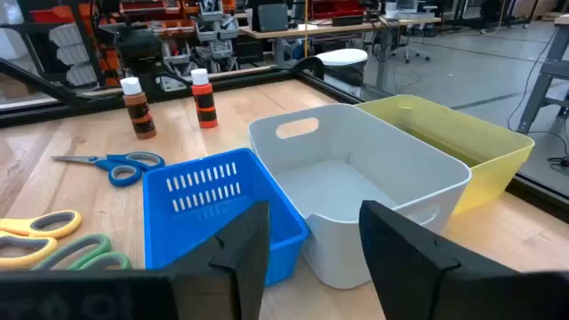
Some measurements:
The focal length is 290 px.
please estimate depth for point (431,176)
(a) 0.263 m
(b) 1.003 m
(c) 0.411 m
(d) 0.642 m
a
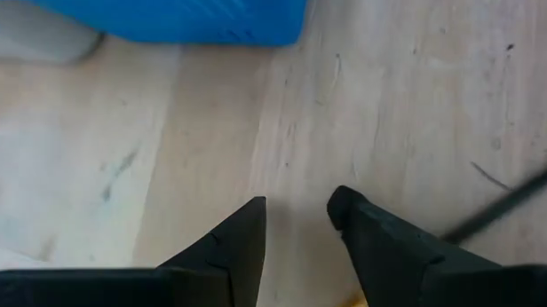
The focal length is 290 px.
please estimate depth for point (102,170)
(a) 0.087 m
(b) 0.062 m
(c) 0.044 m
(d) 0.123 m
d
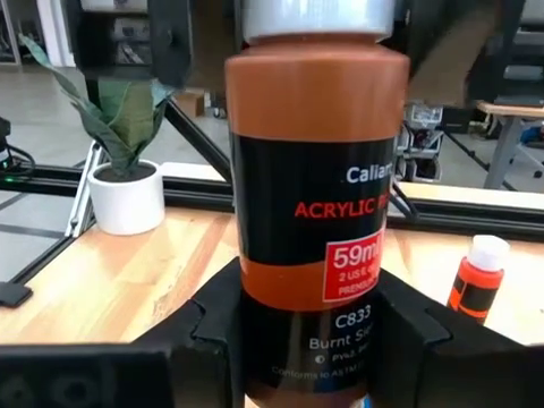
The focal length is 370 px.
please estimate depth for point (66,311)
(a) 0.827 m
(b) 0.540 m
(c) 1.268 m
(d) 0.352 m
d
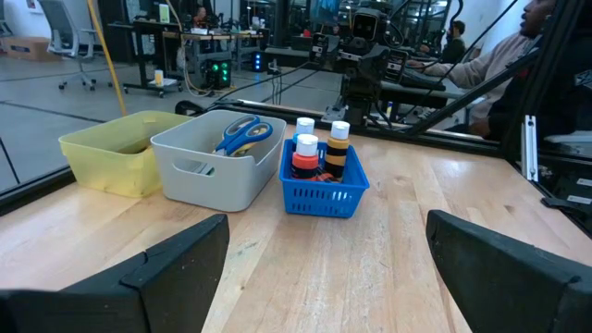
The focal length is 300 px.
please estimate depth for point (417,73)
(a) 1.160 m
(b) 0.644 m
a
